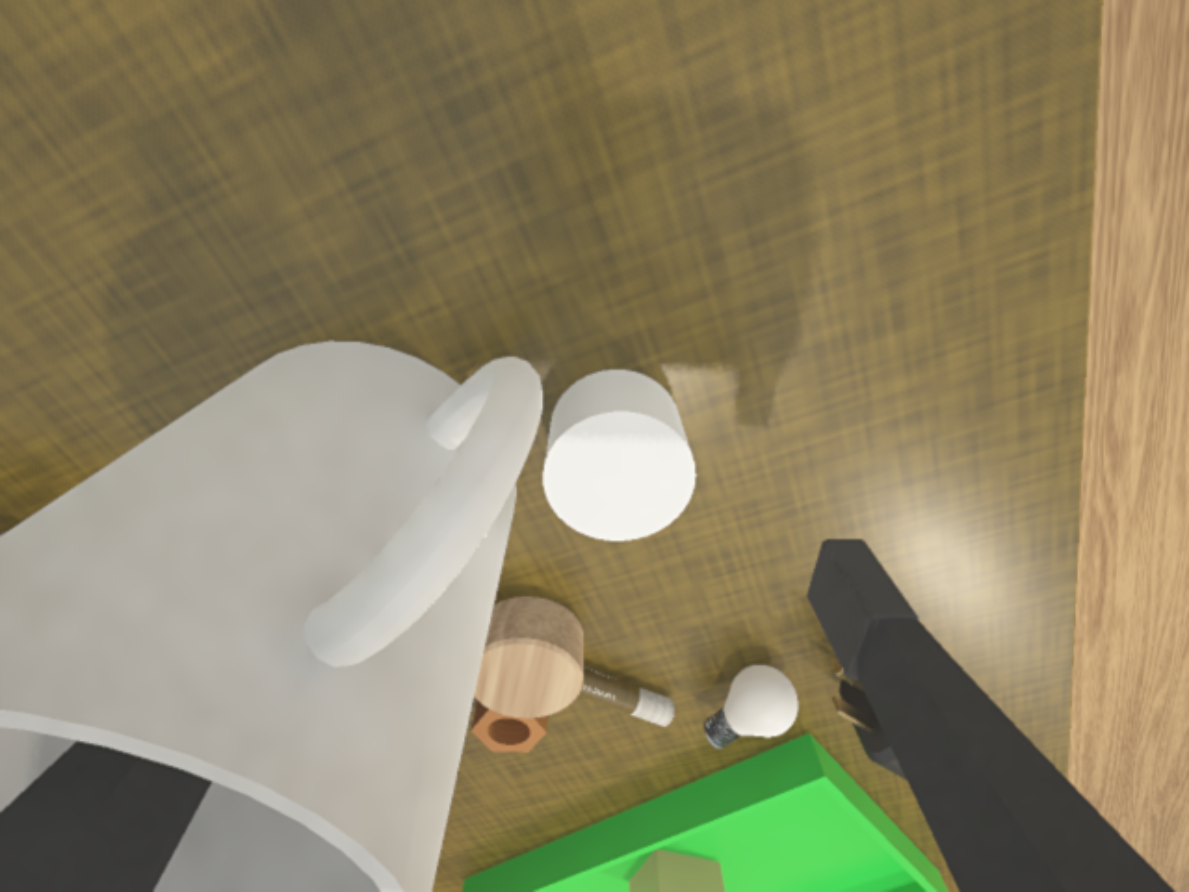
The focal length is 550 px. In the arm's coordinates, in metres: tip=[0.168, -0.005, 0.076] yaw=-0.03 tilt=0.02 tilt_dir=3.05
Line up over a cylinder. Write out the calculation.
Cylinder: pixel (617, 458)
Going straight down, the gripper lands at: (575, 493)
Offset right in the picture ≈ 0.011 m
Offset up in the picture ≈ 0.011 m
Picture right, in the arm's axes = (cos(yaw), sin(yaw)) = (cos(-0.03), sin(-0.03)) = (1.000, -0.030)
Picture up, in the arm's axes = (-sin(yaw), cos(yaw)) = (0.030, 1.000)
Move = offset right * picture right + offset up * picture up = 0.011 * (1.000, -0.030) + 0.011 * (0.030, 1.000) = (0.011, 0.011) m
Target = tip + move = (0.168, -0.005) + (0.011, 0.011) = (0.179, 0.006) m
Length of the move = sqrt(0.011^2 + 0.011^2) = 0.016 m
Lined up to begin with (within 0.02 m)? 0.016 < 0.02, so yes
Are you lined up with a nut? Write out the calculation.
Nut: pixel (508, 731)
Going straight down, the gripper lands at: (575, 493)
Offset right in the picture ≈ -0.027 m
Offset up in the picture ≈ -0.130 m
Picture right, in the arm's axes = (cos(yaw), sin(yaw)) = (cos(-0.03), sin(-0.03)) = (1.000, -0.030)
Picture up, in the arm's axes = (-sin(yaw), cos(yaw)) = (0.030, 1.000)
Move = offset right * picture right + offset up * picture up = -0.027 * (1.000, -0.030) + (-0.130) * (0.030, 1.000) = (-0.031, -0.129) m
Target = tip + move = (0.168, -0.005) + (-0.031, -0.129) = (0.137, -0.134) m
Length of the move = sqrt((-0.031)^2 + (-0.129)^2) = 0.133 m
Lined up (within 0.02 m)? 0.133 >= 0.02, so no
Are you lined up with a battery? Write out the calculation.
Battery: pixel (627, 697)
Going straight down, the gripper lands at: (575, 493)
Offset right in the picture ≈ 0.020 m
Offset up in the picture ≈ -0.106 m
Picture right, in the arm's axes = (cos(yaw), sin(yaw)) = (cos(-0.03), sin(-0.03)) = (1.000, -0.030)
Picture up, in the arm's axes = (-sin(yaw), cos(yaw)) = (0.030, 1.000)
Move = offset right * picture right + offset up * picture up = 0.020 * (1.000, -0.030) + (-0.106) * (0.030, 1.000) = (0.017, -0.107) m
Target = tip + move = (0.168, -0.005) + (0.017, -0.107) = (0.185, -0.112) m
Length of the move = sqrt(0.017^2 + (-0.107)^2) = 0.108 m
Lined up (within 0.02 m)? 0.108 >= 0.02, so no
